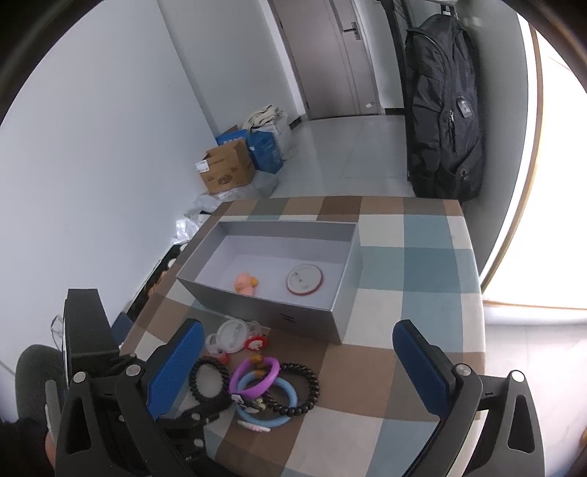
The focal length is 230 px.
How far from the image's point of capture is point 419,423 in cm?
12.3

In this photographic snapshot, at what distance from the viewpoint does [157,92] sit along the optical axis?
0.78 metres

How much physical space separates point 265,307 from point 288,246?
10.3 centimetres

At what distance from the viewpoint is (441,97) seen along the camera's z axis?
264 mm

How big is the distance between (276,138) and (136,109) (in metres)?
0.94

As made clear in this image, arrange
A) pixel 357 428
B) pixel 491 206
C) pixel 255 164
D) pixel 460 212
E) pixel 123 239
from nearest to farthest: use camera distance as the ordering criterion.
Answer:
pixel 357 428, pixel 460 212, pixel 491 206, pixel 123 239, pixel 255 164

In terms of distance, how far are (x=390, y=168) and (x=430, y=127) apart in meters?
0.92

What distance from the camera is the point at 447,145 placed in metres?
0.33

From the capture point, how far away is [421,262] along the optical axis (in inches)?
8.96

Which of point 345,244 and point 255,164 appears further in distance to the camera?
point 255,164

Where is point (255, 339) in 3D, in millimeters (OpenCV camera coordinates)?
(-42, 80, 202)

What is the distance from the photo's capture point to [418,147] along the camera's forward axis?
39.3 centimetres

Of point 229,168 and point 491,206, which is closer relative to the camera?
point 491,206

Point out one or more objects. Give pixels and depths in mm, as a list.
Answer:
- black backpack (444,110): 277 mm
- red-rimmed badge (305,280): 256 mm

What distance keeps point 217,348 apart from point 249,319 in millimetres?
49

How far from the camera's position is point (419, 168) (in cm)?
43.1

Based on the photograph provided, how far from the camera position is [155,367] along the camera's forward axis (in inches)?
2.48

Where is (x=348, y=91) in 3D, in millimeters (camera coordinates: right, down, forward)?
(512, -1711, 1882)
